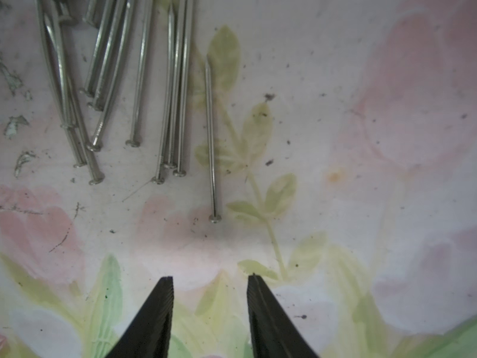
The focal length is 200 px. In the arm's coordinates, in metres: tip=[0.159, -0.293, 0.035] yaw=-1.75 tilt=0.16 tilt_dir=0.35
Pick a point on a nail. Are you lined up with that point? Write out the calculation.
Nail: at (215, 218)
Where the gripper would land: (214, 248)
Offset right in the image ≈ 0.001 m
Offset up in the image ≈ 0.022 m
Image right, in the arm's axes = (cos(yaw), sin(yaw)) = (cos(-1.75), sin(-1.75)) = (-0.178, -0.984)
Image up, in the arm's axes = (-sin(yaw), cos(yaw)) = (0.984, -0.178)
Move = offset right × image right + offset up × image up = 0.001 × (-0.178, -0.984) + 0.022 × (0.984, -0.178) = (0.021, -0.005) m
Goal = tip + move = (0.159, -0.293) + (0.021, -0.005) = (0.180, -0.298) m
Length of the move = √(0.021² + (-0.005)²) = 0.022 m
Lined up (within 0.02 m)? 0.022 ≥ 0.02, so no
